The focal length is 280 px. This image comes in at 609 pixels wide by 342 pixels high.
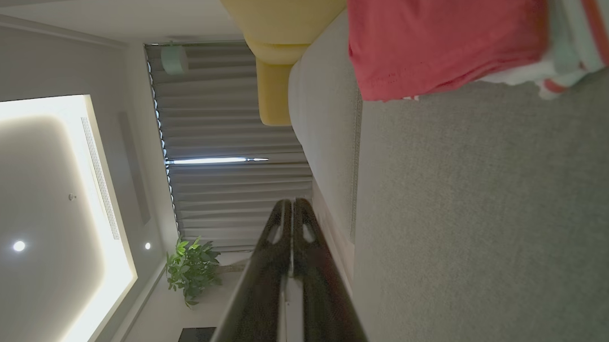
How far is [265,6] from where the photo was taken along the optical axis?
2.366ft

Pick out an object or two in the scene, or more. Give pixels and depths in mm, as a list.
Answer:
- potted plant (191, 270): 3135 mm
- curtains (227, 185): 3853 mm

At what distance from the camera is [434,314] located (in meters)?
0.20

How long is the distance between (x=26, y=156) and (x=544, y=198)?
297.7cm

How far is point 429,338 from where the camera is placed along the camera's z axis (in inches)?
8.07

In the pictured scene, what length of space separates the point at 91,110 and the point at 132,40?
3.005 feet

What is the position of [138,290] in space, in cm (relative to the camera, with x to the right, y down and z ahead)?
(-206.4, 149.0, 324.8)

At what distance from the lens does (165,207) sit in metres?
3.82

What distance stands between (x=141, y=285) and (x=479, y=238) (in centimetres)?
412.9

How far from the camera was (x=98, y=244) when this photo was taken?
109.82 inches

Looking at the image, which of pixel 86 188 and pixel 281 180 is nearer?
pixel 86 188

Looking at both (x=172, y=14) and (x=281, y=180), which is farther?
(x=281, y=180)

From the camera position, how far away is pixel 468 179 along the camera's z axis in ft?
0.55

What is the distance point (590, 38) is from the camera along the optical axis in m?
0.09

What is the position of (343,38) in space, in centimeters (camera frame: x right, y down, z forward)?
(8.0, -27.1, 58.6)

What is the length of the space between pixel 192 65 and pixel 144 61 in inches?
21.73

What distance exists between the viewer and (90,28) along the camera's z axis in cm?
223.3

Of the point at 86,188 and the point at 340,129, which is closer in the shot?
the point at 340,129
